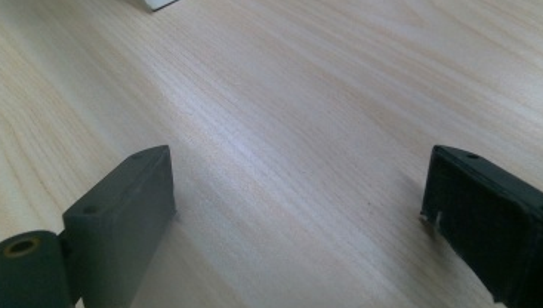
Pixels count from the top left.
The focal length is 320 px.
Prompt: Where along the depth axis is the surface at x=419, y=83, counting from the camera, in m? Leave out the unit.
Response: 0.127

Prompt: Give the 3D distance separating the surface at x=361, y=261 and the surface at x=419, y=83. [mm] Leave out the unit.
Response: 74

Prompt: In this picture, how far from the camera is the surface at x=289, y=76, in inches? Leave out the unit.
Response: 5.1

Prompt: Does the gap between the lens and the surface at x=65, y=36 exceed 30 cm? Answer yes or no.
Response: No.

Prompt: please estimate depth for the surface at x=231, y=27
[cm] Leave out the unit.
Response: 14.2

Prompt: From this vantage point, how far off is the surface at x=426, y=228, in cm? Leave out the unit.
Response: 10.1

